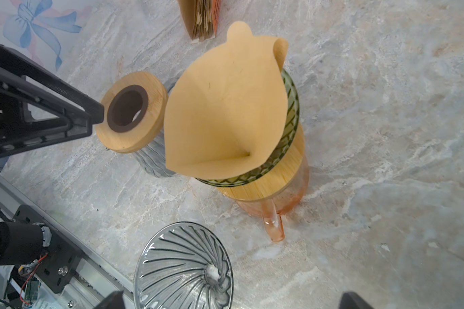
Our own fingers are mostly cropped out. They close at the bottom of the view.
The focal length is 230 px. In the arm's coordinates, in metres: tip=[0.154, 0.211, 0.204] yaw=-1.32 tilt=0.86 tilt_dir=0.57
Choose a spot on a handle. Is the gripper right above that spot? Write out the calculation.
Handle: pixel (273, 225)
Going straight down, the gripper lands at: (286, 275)
Error right in the picture ~ -0.010 m
Error up in the picture ~ 0.053 m
Picture right, in the arm's axes = (cos(yaw), sin(yaw)) = (cos(-1.32), sin(-1.32)) = (0.248, -0.969)
Picture up, in the arm's axes = (-sin(yaw), cos(yaw)) = (0.969, 0.248)
Move = error right * picture right + error up * picture up = -0.010 * (0.248, -0.969) + 0.053 * (0.969, 0.248) = (0.049, 0.023) m
Goal = tip + move = (0.154, 0.211) + (0.049, 0.023) = (0.203, 0.234) m
Distance to move = sqrt(0.049**2 + 0.023**2) = 0.054 m
Lined up (within 0.02 m)? 0.054 >= 0.02, so no
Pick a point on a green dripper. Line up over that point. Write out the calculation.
Green dripper: pixel (291, 113)
Going straight down, the gripper lands at: (286, 275)
Error right in the picture ~ 0.030 m
Error up in the picture ~ 0.096 m
Picture right, in the arm's axes = (cos(yaw), sin(yaw)) = (cos(-1.32), sin(-1.32)) = (0.248, -0.969)
Picture up, in the arm's axes = (-sin(yaw), cos(yaw)) = (0.969, 0.248)
Move = error right * picture right + error up * picture up = 0.030 * (0.248, -0.969) + 0.096 * (0.969, 0.248) = (0.100, -0.005) m
Goal = tip + move = (0.154, 0.211) + (0.100, -0.005) = (0.254, 0.206) m
Distance to move = sqrt(0.100**2 + (-0.005)**2) = 0.100 m
Lined up already (within 0.02 m)? 0.100 >= 0.02, so no
